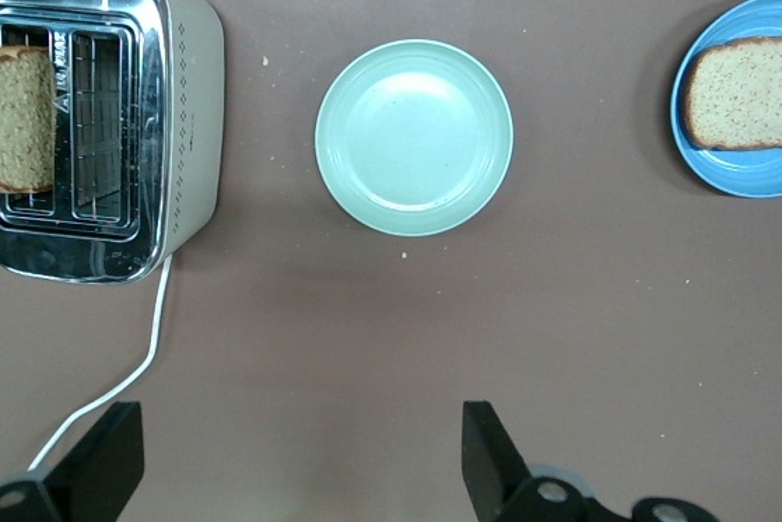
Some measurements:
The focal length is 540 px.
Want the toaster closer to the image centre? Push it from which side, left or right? Left.
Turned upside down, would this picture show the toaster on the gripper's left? No.
